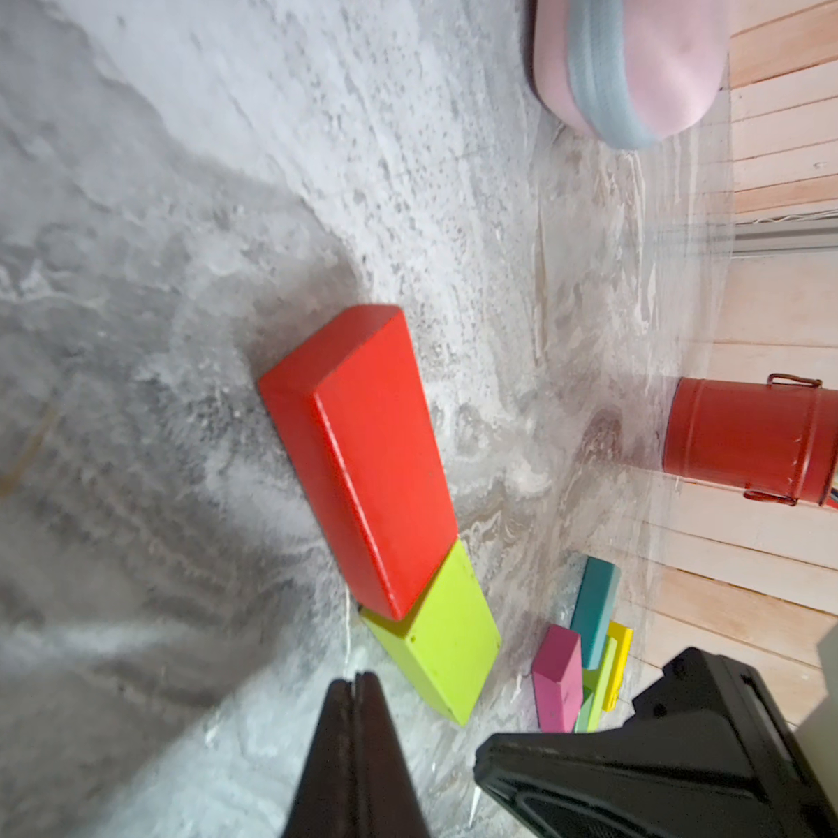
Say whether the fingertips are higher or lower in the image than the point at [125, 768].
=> higher
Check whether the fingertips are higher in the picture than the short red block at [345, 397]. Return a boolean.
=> false
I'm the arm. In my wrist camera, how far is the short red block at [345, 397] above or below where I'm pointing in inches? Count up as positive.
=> 2.2
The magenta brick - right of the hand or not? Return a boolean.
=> true
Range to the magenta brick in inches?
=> 9.0
